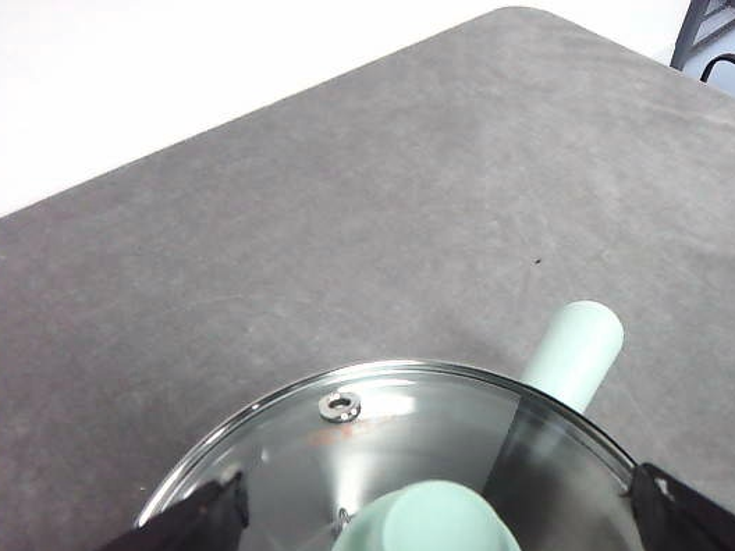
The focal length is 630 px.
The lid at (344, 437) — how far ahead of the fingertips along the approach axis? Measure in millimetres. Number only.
69
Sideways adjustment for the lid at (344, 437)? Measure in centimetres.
3.1 to the left
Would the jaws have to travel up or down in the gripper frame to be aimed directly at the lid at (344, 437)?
down
